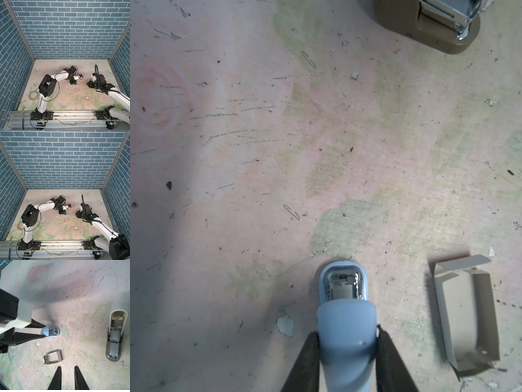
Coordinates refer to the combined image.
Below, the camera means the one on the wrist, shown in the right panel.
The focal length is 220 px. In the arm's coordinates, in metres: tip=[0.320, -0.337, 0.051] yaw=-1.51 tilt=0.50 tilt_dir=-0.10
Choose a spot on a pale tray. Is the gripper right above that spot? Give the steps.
Pale tray: at (465, 305)
Spot straight below the gripper: (344, 342)
Offset right in the image ≈ 0.082 m
Offset up in the image ≈ -0.003 m
Image right, in the arm's axes = (cos(yaw), sin(yaw)) = (cos(-1.51), sin(-1.51)) = (0.061, -0.998)
Image up, in the arm's axes = (-sin(yaw), cos(yaw)) = (0.998, 0.061)
Move = offset right × image right + offset up × image up = 0.082 × (0.061, -0.998) + (-0.003) × (0.998, 0.061) = (0.002, -0.082) m
Goal = tip + move = (0.320, -0.337) + (0.002, -0.082) = (0.322, -0.419) m
Distance to move = √(0.002² + (-0.082)²) = 0.082 m
Lined up (within 0.02 m)? 0.082 ≥ 0.02, so no
